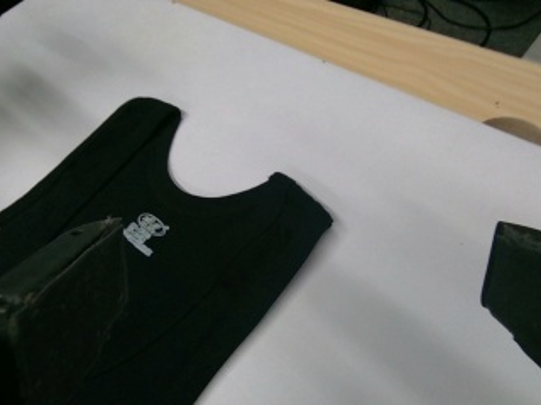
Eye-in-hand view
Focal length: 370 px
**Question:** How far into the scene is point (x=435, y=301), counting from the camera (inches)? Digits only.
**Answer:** 7.5

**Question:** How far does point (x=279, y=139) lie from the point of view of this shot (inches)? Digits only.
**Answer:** 10.5

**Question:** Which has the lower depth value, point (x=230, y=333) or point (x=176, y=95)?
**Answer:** point (x=230, y=333)

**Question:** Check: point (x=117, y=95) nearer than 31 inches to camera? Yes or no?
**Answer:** Yes

